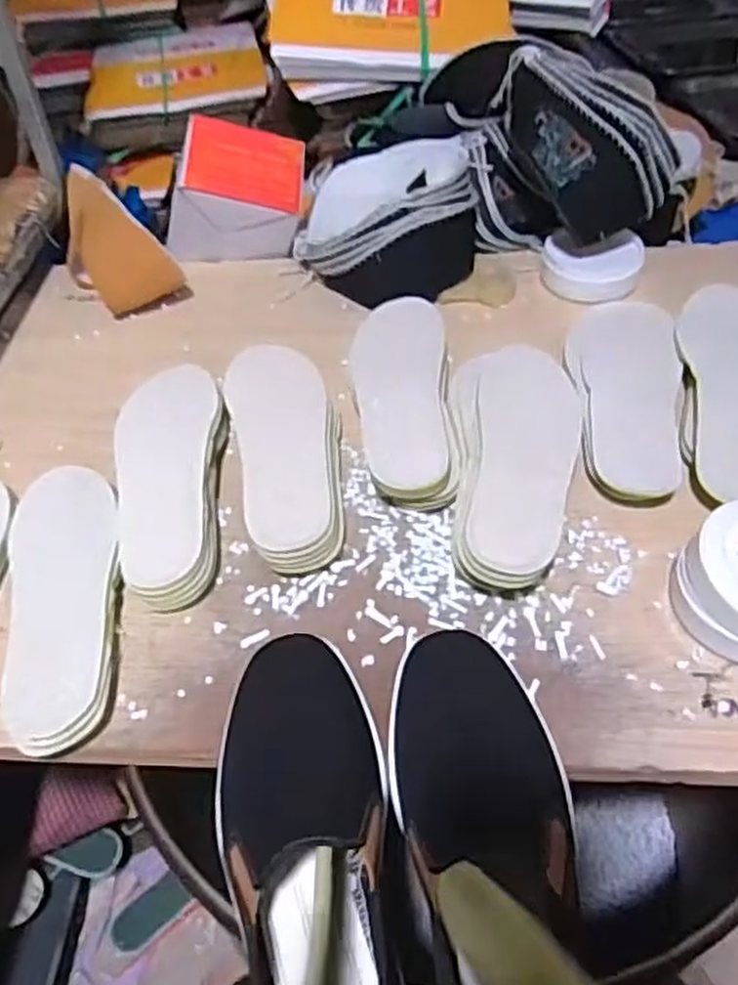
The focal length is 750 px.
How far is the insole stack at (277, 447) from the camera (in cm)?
63.0
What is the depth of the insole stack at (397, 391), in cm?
65.8
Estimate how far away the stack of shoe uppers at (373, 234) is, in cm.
84.3
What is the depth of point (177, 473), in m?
0.59
